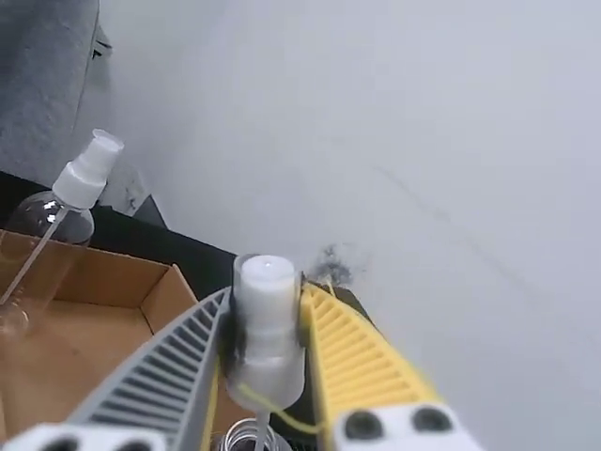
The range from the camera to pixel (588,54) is 606 millimetres.
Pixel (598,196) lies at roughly 580 millimetres from the camera.
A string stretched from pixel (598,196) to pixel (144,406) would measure 672 millimetres.
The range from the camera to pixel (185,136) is 1280 millimetres.
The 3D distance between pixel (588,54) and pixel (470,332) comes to 439 millimetres.
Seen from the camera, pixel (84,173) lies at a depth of 242 millimetres.
